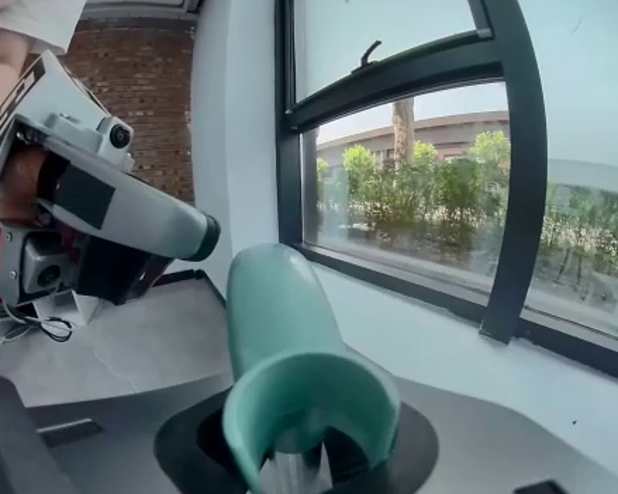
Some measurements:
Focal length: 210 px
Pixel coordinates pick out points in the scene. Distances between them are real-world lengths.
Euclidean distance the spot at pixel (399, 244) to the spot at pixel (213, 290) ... 55 in
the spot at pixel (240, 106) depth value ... 33 in
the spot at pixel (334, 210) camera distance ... 38 in
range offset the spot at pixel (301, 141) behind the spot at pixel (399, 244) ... 12 in
